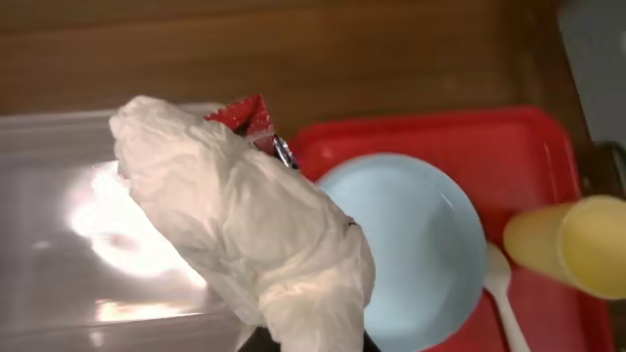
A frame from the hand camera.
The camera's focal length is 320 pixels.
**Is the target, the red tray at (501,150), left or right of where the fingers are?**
My answer: right.

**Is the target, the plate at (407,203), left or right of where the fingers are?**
My answer: right.

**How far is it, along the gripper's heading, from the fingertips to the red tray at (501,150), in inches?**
Approximately 9 inches.

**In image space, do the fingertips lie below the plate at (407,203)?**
Yes.

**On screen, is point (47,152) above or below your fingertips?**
Point (47,152) appears above the fingertips in the image.

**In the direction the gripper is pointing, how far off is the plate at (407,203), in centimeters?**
I'd say 20 centimeters.

